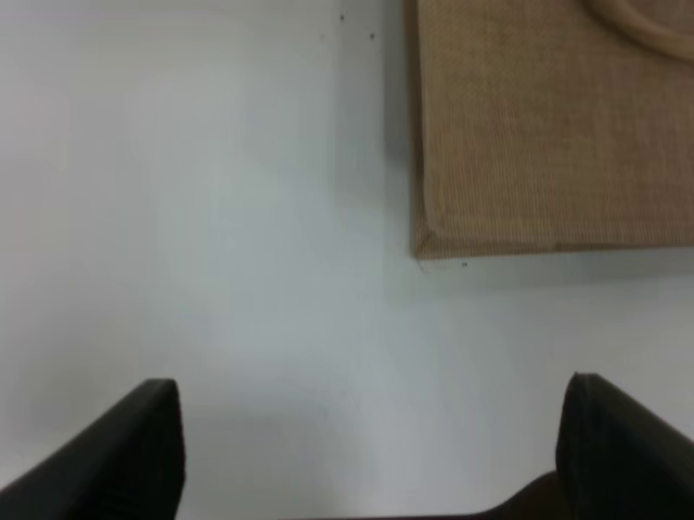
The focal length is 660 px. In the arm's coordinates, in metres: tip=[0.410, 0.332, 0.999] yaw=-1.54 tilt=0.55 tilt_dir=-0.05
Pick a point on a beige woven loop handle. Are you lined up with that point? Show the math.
Beige woven loop handle: pixel (632, 29)
Where the gripper would land: (335, 380)
Error right in the image ≈ 0.172 m
Error up in the image ≈ 0.201 m
Image right, in the arm's axes = (cos(yaw), sin(yaw)) = (cos(-1.54), sin(-1.54)) = (0.031, -1.000)
Image up, in the arm's axes = (-sin(yaw), cos(yaw)) = (1.000, 0.031)
Move = error right × image right + error up × image up = 0.172 × (0.031, -1.000) + 0.201 × (1.000, 0.031) = (0.206, -0.166) m
Goal = tip + move = (0.410, 0.332) + (0.206, -0.166) = (0.616, 0.166) m
Distance to move = √(0.206² + (-0.166)²) = 0.265 m
Lined up (within 0.02 m)? 0.265 ≥ 0.02, so no
